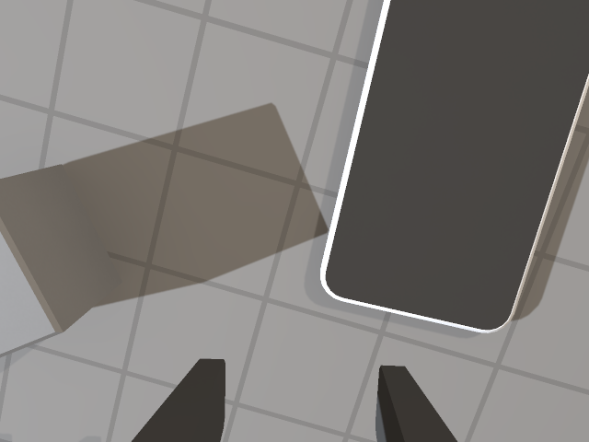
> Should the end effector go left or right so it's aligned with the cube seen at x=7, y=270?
left
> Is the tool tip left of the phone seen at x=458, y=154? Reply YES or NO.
YES
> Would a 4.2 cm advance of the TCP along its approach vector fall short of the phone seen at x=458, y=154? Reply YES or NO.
YES
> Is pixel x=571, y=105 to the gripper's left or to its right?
right
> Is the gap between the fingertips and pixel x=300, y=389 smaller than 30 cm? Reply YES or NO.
YES
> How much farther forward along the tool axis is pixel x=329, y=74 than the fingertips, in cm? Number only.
10.7
